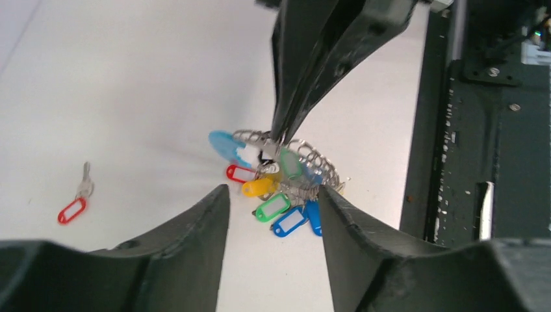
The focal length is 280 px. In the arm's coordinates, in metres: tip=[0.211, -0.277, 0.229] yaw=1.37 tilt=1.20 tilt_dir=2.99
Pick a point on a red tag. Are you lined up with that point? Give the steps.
Red tag: at (242, 175)
Going straight down, the gripper lands at: (301, 225)
Offset right in the image ~ -0.077 m
Offset up in the image ~ 0.068 m
Image right, in the arm's axes = (cos(yaw), sin(yaw)) = (cos(1.37), sin(1.37)) = (0.199, 0.980)
Image up, in the arm's axes = (-sin(yaw), cos(yaw)) = (-0.980, 0.199)
Move = offset right * image right + offset up * image up = -0.077 * (0.199, 0.980) + 0.068 * (-0.980, 0.199) = (-0.082, -0.062) m
Target = tip + move = (0.211, -0.277) + (-0.082, -0.062) = (0.129, -0.339) m
Distance to move = sqrt((-0.082)**2 + (-0.062)**2) = 0.103 m
Lined up (within 0.02 m)? 0.103 >= 0.02, so no
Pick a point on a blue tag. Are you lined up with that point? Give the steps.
Blue tag: at (312, 212)
Going straight down, the gripper lands at: (301, 225)
Offset right in the image ~ 0.015 m
Offset up in the image ~ 0.014 m
Image right, in the arm's axes = (cos(yaw), sin(yaw)) = (cos(1.37), sin(1.37)) = (0.199, 0.980)
Image up, in the arm's axes = (-sin(yaw), cos(yaw)) = (-0.980, 0.199)
Move = offset right * image right + offset up * image up = 0.015 * (0.199, 0.980) + 0.014 * (-0.980, 0.199) = (-0.011, 0.017) m
Target = tip + move = (0.211, -0.277) + (-0.011, 0.017) = (0.200, -0.260) m
Distance to move = sqrt((-0.011)**2 + 0.017**2) = 0.02025 m
Lined up (within 0.02 m)? 0.02025 >= 0.02, so no
